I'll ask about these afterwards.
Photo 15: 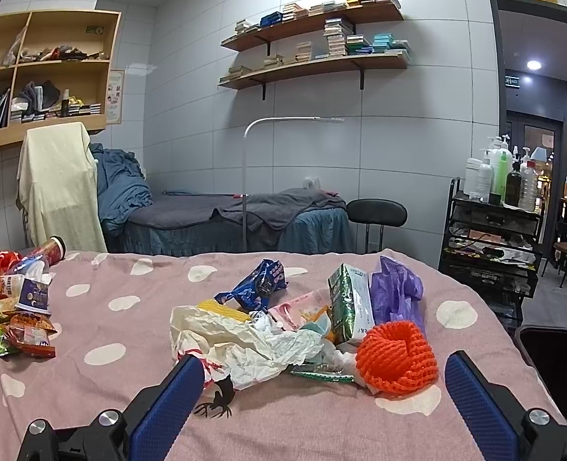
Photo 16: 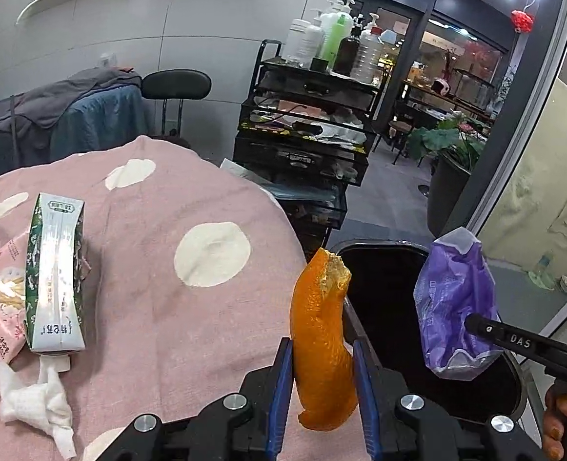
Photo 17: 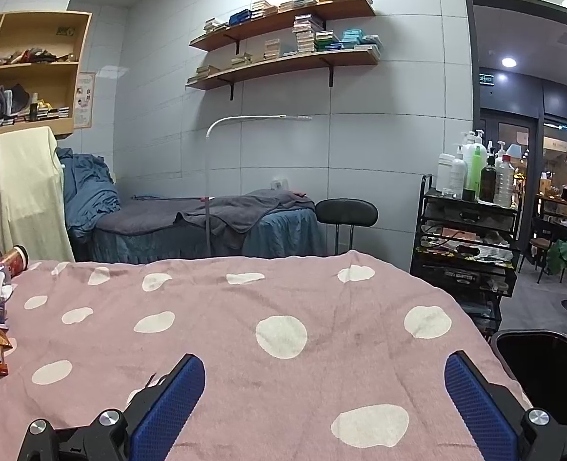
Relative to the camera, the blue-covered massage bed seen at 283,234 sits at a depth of 123.6 centimeters.
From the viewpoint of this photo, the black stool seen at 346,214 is 144.9 centimeters away.
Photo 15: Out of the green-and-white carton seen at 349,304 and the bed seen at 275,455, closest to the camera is the bed.
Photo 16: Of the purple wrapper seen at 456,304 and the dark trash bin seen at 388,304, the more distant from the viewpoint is the dark trash bin.
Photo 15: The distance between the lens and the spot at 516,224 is 78.6 centimeters.
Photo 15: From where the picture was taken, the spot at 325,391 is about 26.8 centimeters away.
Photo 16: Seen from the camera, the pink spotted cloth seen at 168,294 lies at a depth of 22.1 centimeters.
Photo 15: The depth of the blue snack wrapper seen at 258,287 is 44.7 centimeters.
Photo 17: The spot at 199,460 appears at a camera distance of 16.7 centimeters.
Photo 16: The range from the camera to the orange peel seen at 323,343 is 10.4 centimeters.
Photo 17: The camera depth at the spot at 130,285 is 57.2 centimeters.
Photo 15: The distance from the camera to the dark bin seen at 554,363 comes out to 37.3 centimeters.
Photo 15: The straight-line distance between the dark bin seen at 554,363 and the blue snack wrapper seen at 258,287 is 60.8 centimeters.
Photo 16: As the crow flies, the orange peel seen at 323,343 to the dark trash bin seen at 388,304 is 41.2 centimeters.
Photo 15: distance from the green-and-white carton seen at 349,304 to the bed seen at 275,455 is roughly 22.2 centimeters
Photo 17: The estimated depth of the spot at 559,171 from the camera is 293.2 centimeters.
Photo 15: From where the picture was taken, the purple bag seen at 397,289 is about 37.3 centimeters away.
